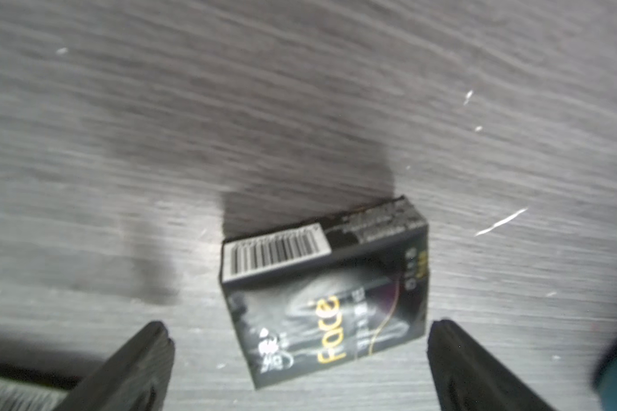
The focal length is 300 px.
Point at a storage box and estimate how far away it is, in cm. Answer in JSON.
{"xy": [326, 281], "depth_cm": 8.4}
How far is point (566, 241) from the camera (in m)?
0.13
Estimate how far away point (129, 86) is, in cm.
7.7
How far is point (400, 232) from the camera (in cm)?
8.9
